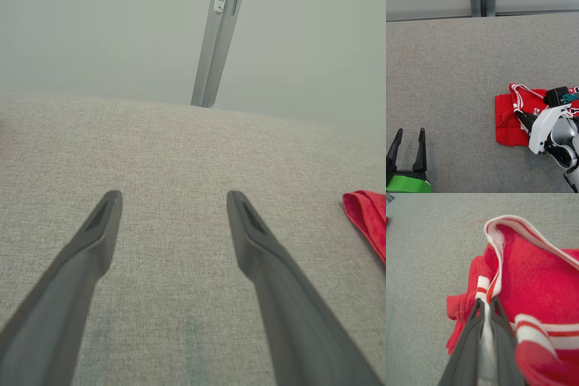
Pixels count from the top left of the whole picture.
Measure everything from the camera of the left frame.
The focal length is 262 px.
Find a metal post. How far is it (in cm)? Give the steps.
Position in the image: (217, 47)
Opposite edges: (201, 49), (227, 55)
Size in the image = √((227 - 201)² + (55 - 49)²) = 27 px
Physical size ≈ 7.0 cm
Depth = focal length × physical size / size in the image = 262 × 7.0 / 27 = 67.9 cm
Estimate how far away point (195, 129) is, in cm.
32.8
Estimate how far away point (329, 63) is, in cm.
68.6
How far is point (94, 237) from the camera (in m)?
0.080
